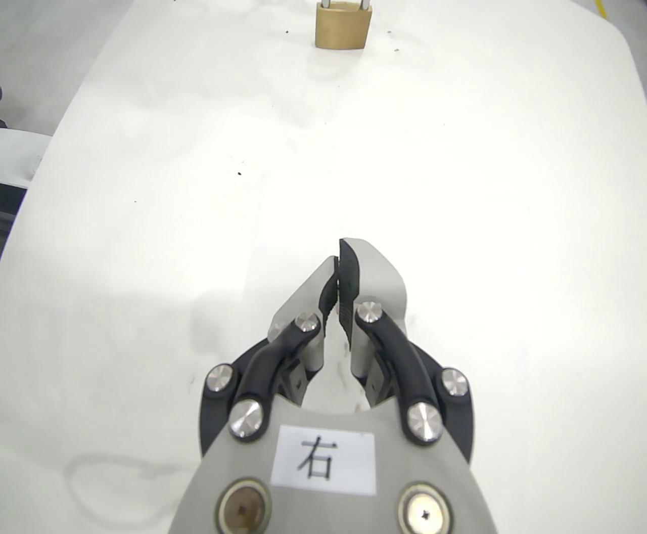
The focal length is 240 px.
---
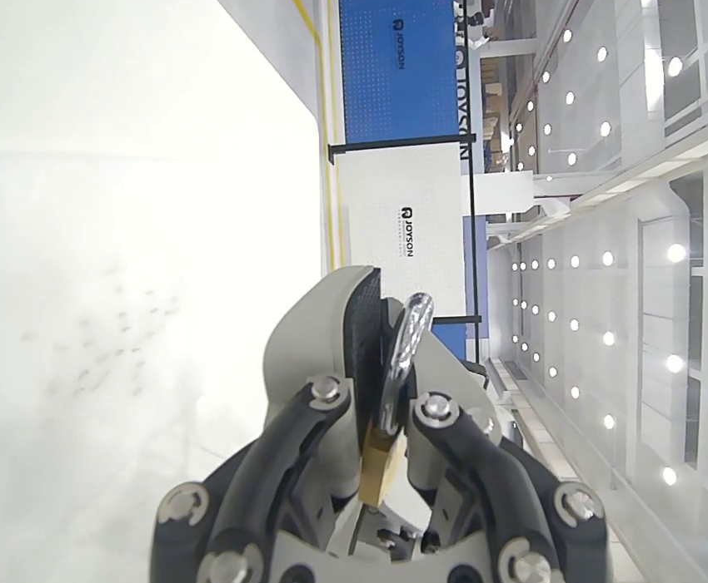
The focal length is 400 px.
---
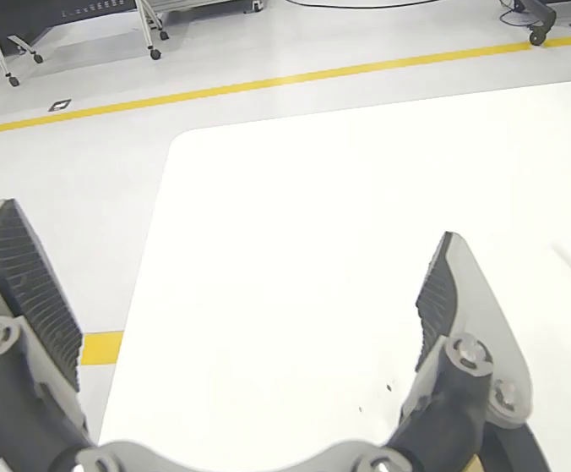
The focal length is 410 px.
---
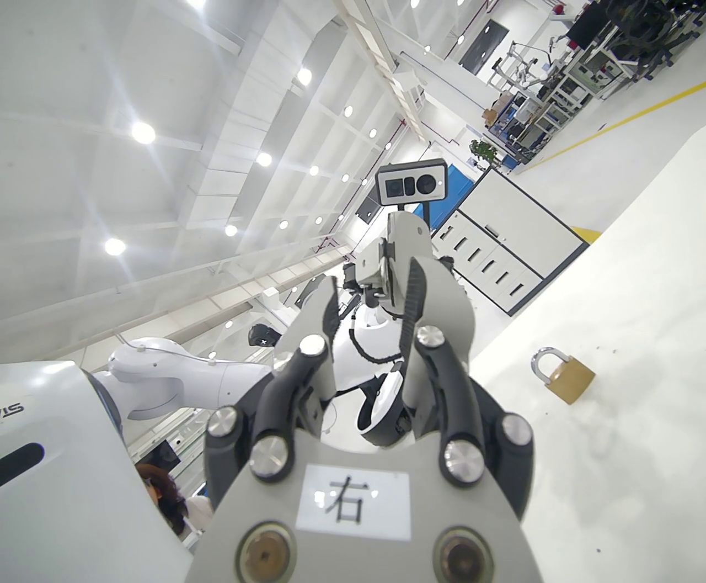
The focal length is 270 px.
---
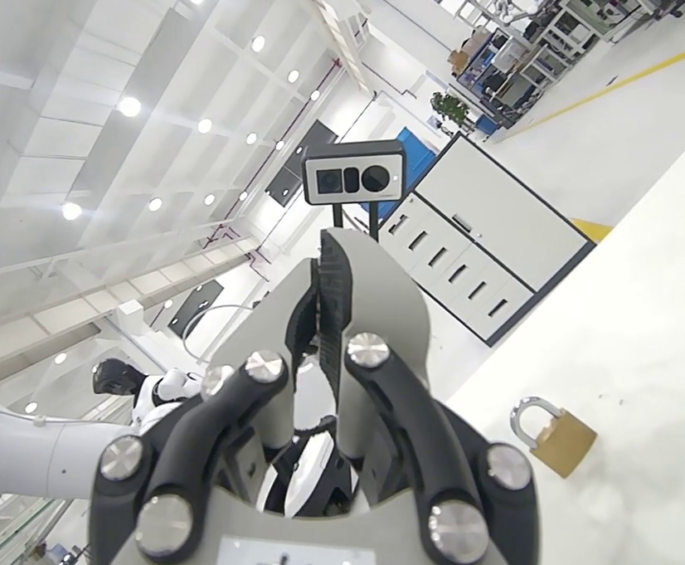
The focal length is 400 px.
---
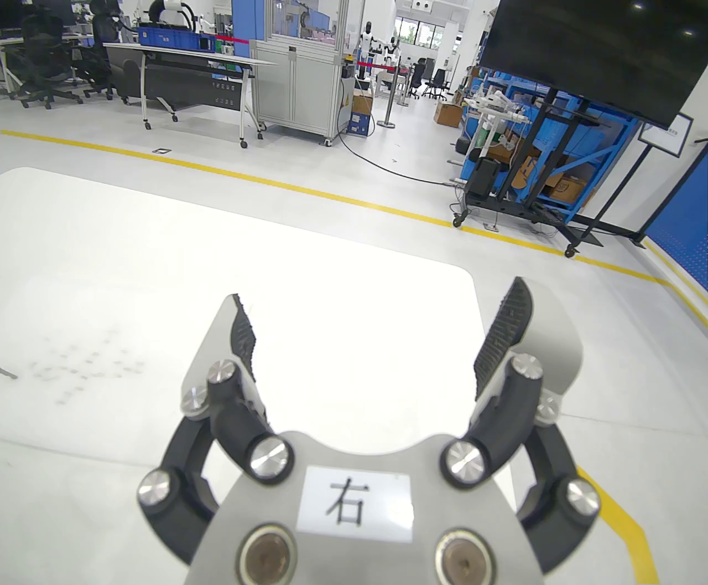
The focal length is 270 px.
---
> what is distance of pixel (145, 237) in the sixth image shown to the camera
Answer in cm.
41.2
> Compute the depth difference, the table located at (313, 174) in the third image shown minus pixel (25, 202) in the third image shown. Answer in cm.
-114.8
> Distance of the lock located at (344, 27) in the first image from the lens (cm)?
19.0
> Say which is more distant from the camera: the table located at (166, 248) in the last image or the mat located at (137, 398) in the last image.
table
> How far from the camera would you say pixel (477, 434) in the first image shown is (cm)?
14.6
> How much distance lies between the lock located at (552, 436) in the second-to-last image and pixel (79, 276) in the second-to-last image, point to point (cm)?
568.8
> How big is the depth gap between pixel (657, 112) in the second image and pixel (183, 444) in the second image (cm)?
386.8
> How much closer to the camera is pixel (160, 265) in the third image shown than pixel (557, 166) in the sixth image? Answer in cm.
183.6
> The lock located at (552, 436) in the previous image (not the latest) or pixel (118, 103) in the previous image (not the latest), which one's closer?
lock located at (552, 436) in the previous image (not the latest)
